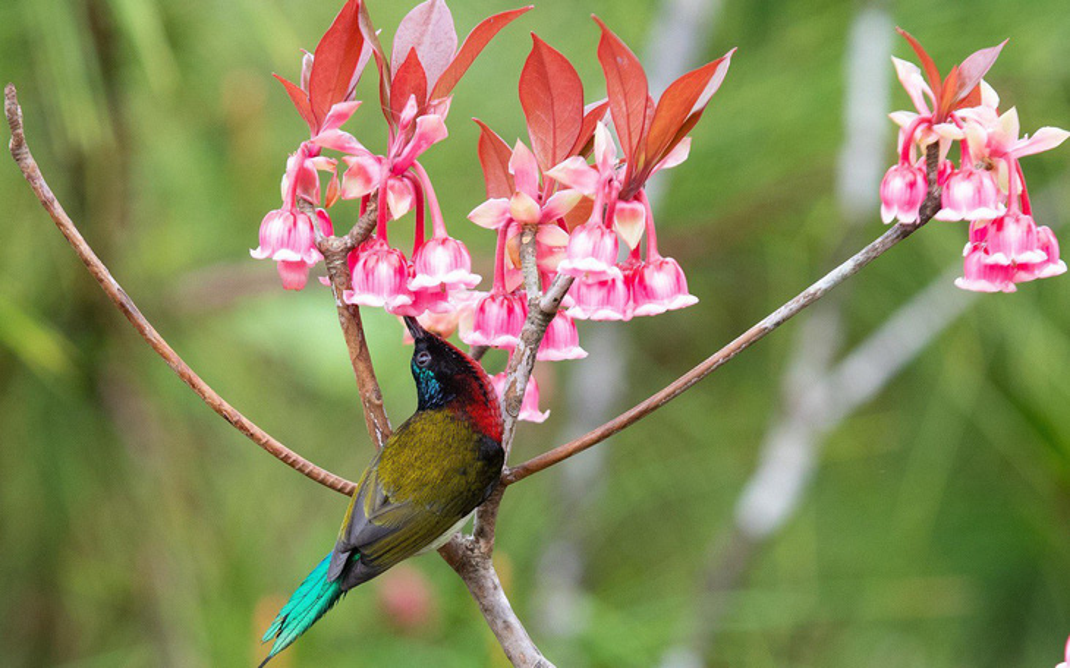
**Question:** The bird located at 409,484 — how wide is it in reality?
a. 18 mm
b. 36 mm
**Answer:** b

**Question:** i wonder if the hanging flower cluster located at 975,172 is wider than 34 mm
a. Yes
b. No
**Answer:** a

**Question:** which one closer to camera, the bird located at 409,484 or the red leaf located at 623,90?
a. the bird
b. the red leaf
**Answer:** b

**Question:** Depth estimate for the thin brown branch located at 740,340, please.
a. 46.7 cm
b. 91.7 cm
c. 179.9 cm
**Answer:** a

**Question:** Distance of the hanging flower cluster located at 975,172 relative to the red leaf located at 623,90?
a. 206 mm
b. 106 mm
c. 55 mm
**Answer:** b

